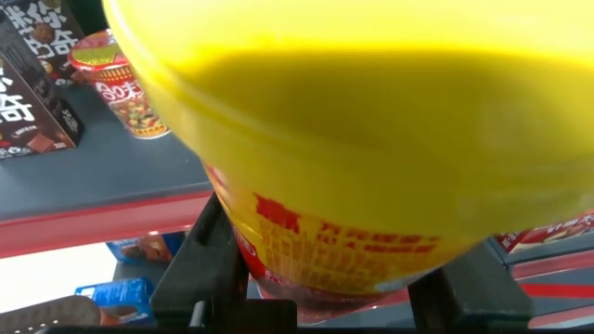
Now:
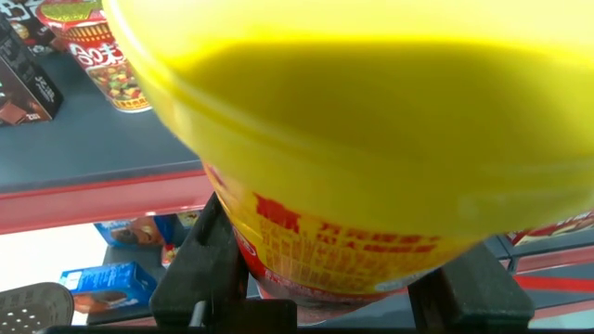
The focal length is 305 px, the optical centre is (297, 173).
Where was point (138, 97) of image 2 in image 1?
[154, 126]
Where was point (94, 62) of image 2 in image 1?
[116, 97]
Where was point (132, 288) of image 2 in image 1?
[143, 302]
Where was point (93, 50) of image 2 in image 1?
[116, 88]
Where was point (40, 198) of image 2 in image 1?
[69, 219]
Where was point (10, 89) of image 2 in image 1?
[41, 122]
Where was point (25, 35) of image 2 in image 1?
[49, 70]
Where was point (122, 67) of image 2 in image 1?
[140, 100]
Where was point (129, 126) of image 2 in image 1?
[145, 152]
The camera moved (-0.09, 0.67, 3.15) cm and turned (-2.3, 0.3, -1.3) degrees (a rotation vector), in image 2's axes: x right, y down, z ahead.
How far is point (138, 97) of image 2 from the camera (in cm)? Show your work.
Same point in image 1: (154, 126)
Lens distortion: small
Without the rotation = (154, 126) rotated by (2.3, -0.3, 1.3) degrees = (152, 110)
Parallax in x = 152 - 138 = 14 px
Pixels from centre = 152 - 297 = -145 px
Depth = (focal length × move right - pixels from centre × move ahead) / parallax = (305 × (-0.09) - (-145) × 3.15) / 14 = (-27.45 - (-456.75)) / 14 = 429.3 / 14 = 30.7 cm
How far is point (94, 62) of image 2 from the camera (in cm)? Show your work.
Same point in image 1: (116, 97)
Lens distortion: small
Without the rotation = (116, 97) rotated by (2.3, -0.3, 1.3) degrees = (114, 79)
Parallax in x = 114 - 94 = 20 px
Pixels from centre = 114 - 297 = -183 px
Depth = (focal length × move right - pixels from centre × move ahead) / parallax = (305 × (-0.09) - (-183) × 3.15) / 20 = (-27.45 - (-576.45)) / 20 = 549 / 20 = 27.4 cm
